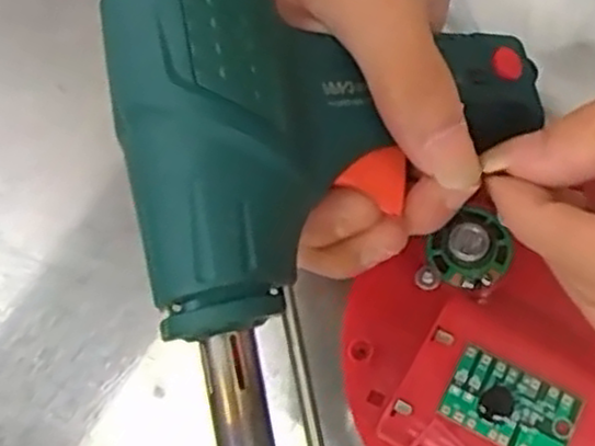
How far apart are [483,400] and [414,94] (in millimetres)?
90

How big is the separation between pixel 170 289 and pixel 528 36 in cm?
25.3

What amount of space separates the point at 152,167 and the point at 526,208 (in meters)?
0.094

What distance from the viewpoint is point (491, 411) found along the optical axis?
225 mm

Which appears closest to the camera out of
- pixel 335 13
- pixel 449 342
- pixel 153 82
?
pixel 153 82

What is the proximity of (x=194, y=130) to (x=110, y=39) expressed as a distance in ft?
0.118

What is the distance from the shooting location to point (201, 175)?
0.178m

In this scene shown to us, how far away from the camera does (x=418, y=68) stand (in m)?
0.203

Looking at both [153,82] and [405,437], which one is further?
[405,437]

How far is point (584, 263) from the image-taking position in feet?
0.607

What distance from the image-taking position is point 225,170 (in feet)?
0.590

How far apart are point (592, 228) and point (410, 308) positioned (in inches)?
3.17

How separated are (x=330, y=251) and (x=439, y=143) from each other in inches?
1.67

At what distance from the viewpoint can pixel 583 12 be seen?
1.148ft

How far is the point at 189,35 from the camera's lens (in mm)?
182

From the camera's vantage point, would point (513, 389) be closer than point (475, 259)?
Yes

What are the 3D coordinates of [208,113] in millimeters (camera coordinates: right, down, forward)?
(-20, -25, 180)

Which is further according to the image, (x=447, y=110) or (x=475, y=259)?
(x=475, y=259)

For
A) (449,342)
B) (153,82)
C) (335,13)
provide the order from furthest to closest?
(449,342) > (335,13) > (153,82)

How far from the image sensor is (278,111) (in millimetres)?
187

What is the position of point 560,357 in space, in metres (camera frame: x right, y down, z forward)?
(0.078, 0.040, 0.230)

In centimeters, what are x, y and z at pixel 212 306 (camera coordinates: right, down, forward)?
(-1.8, 1.8, 17.9)

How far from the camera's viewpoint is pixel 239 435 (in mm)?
179
